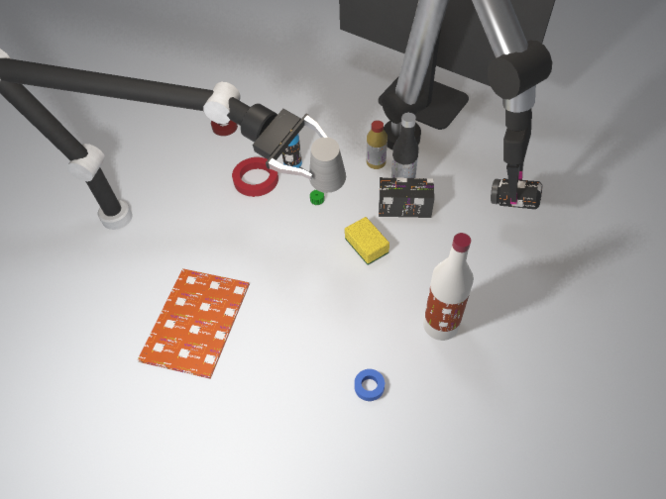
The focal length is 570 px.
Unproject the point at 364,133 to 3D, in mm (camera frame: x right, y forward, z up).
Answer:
(86, 1552, 316)

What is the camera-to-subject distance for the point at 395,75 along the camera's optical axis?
1.690 m

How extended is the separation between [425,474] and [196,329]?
0.548 m

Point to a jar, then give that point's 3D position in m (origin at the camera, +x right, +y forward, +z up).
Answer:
[524, 193], at (0.412, 1.208, 0.120)

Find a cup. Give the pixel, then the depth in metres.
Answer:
(326, 165), 1.030 metres

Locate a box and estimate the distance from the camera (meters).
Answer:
[405,197], 1.317 meters

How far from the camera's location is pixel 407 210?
4.437 ft

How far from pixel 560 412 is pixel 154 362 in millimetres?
813

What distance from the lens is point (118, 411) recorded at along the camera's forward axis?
111.7 centimetres

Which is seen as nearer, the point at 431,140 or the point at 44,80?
the point at 44,80

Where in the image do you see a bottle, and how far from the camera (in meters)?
[377, 146], 1.405 meters

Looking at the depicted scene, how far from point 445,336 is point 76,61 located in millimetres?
1400

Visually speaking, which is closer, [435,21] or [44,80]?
[44,80]

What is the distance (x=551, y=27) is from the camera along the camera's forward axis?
5.932 feet

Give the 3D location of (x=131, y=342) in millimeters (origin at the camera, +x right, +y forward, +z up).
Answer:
(-422, 1205, -195)

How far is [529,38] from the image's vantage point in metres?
1.295

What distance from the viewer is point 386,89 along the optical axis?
164.2cm

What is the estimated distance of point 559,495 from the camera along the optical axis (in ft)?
3.245

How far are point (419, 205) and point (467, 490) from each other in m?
0.633

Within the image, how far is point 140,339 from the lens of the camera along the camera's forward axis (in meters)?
1.209
